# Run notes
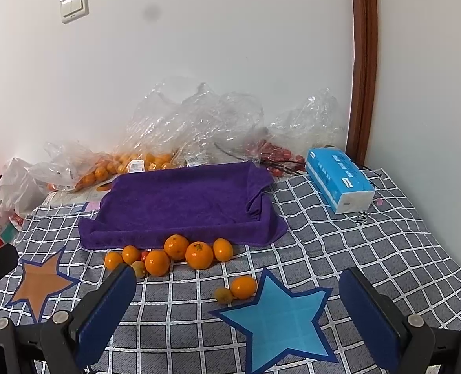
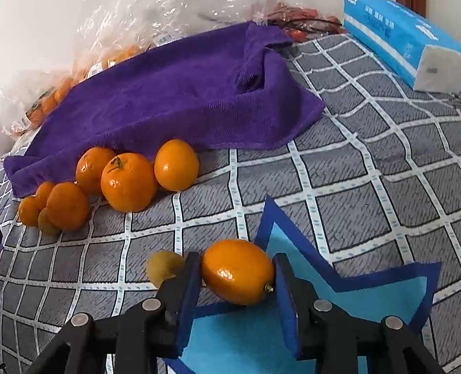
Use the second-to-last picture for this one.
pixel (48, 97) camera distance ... 55.3 centimeters
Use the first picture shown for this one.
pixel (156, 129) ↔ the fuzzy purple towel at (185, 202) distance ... 22.9 centimeters
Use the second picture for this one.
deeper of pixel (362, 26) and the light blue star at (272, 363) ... pixel (362, 26)
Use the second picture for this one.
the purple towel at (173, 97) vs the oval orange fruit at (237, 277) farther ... the purple towel
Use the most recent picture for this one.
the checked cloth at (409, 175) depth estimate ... 12.4 centimeters
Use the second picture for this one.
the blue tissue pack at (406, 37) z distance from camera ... 14.7 centimeters
